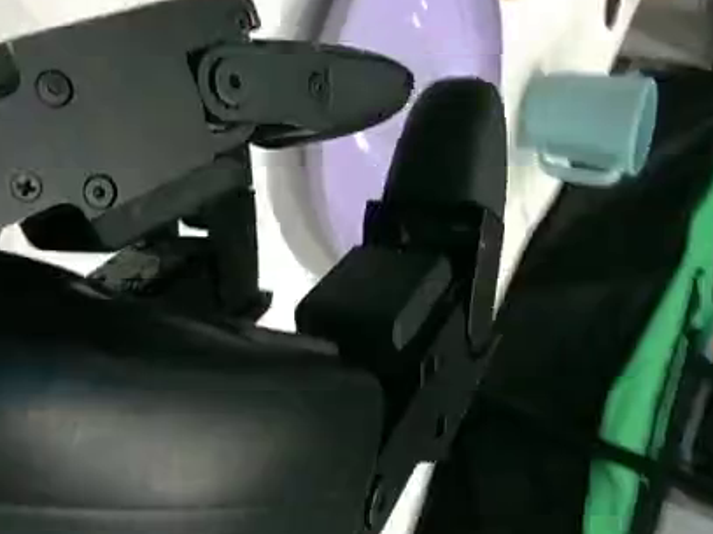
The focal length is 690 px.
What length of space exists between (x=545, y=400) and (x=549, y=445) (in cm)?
5.9

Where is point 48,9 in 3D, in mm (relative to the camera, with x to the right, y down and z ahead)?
(-91, -77, 204)

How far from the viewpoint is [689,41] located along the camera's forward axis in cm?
219.7

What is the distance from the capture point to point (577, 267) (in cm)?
98.4

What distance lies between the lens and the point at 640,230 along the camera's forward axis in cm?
100.0

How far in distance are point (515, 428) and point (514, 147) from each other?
429 millimetres

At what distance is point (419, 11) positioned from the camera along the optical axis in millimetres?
369

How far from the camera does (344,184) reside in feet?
1.09

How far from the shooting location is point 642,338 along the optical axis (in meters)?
0.90

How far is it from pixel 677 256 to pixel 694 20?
1555 millimetres

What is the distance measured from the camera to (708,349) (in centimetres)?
147.9

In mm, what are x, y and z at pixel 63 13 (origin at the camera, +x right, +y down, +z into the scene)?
(-89, -77, 208)

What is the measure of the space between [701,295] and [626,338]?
1.419ft

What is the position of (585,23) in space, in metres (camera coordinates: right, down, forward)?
(0.225, -0.240, 0.650)

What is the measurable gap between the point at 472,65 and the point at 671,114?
806 millimetres

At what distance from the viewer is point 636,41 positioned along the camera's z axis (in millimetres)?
2301

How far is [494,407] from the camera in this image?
2.894 feet
